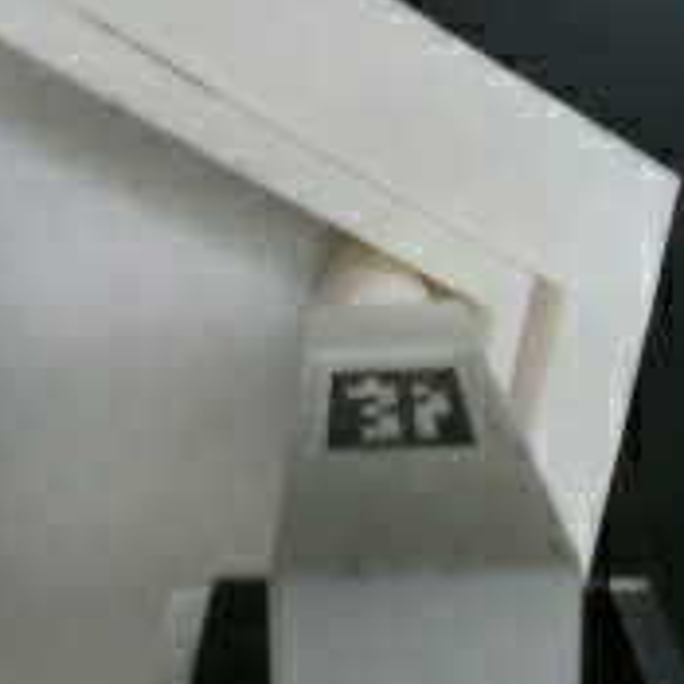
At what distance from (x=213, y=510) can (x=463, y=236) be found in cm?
7.7

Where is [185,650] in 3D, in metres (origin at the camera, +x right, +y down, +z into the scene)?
(-0.020, 0.022, 0.080)

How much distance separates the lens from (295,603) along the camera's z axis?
6.5 centimetres

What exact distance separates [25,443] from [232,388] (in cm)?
5.0

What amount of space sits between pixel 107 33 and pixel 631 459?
0.147m

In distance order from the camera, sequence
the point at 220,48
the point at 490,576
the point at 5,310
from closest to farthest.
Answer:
the point at 490,576
the point at 220,48
the point at 5,310

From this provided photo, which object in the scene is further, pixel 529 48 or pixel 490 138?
pixel 529 48

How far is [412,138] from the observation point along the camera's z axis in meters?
0.124

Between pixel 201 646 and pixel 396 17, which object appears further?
pixel 396 17

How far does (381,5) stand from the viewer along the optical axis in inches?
4.66

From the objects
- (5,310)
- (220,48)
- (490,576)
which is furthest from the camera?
(5,310)

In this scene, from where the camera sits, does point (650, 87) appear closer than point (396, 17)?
No

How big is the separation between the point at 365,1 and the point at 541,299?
5.3 centimetres

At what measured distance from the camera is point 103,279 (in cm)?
15.0

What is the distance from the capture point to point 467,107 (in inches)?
4.87

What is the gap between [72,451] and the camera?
0.516 ft

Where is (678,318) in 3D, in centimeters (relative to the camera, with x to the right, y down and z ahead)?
(9.3, -0.4, 16.7)

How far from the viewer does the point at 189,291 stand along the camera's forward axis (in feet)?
0.501

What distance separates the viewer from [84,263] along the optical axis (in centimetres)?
14.9

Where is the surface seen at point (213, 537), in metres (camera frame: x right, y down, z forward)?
(-0.034, 0.029, 0.164)

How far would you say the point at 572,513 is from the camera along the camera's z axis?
141mm

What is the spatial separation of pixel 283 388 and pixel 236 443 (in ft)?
0.059
